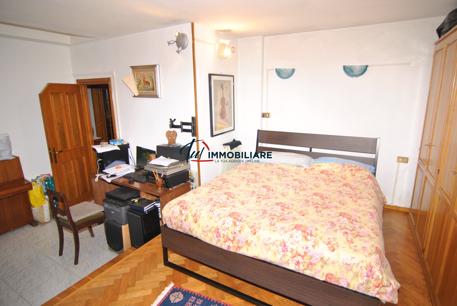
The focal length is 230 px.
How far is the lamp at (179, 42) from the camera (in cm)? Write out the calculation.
Edge pixels: (187, 37), (176, 51)
Physical size ~ 22.4 cm
Size in pixels = sqrt((187 - 176)**2 + (51 - 37)**2) = 18 px
Distance from the camera = focal length * physical size / size in pixels = 230 * 22.4 / 18 = 286.2 cm
